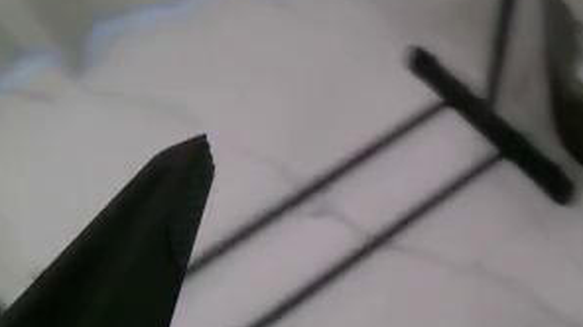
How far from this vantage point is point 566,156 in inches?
40.21

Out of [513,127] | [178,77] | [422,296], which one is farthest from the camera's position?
[178,77]

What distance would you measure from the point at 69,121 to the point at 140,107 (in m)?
0.126

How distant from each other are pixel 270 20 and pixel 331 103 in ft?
0.835

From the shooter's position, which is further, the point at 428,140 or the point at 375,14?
the point at 375,14

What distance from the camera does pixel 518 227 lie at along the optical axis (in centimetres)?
97.1

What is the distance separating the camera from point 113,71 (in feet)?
4.226

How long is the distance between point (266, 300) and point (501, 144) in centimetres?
45.9

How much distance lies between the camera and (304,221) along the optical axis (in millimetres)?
1041

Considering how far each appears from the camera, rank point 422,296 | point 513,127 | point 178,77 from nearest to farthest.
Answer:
point 422,296, point 513,127, point 178,77

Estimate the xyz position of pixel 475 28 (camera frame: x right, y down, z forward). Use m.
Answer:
(0.367, -0.268, 1.223)

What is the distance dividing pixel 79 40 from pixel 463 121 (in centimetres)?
73.6

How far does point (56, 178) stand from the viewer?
1168 millimetres

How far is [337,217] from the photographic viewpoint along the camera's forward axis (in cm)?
103.6

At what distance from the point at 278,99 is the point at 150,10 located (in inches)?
14.25

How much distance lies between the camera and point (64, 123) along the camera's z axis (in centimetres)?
123.6

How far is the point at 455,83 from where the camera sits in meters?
1.105

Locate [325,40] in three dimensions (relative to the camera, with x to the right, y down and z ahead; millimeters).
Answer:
(73, -242, 1261)

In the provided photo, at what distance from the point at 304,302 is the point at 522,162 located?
42.1 centimetres

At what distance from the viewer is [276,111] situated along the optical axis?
1.180 meters

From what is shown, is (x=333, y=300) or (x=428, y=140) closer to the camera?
(x=333, y=300)

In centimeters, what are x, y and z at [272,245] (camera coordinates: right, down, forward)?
(-2.4, 13.0, 102.5)
